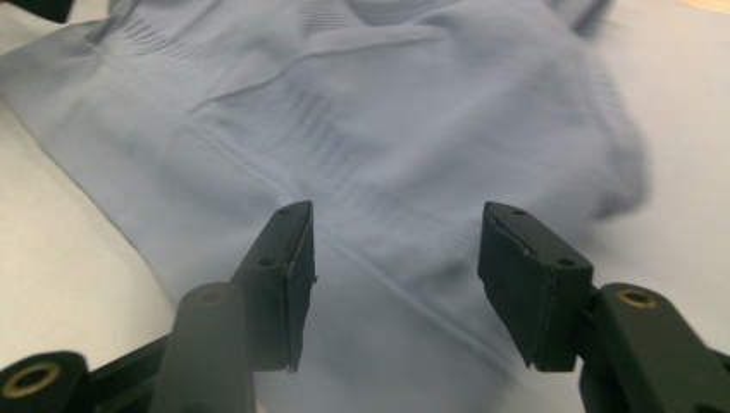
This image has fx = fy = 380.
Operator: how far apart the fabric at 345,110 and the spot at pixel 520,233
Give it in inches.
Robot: 4.8 in.
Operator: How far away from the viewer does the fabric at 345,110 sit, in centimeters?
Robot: 18.3 cm.
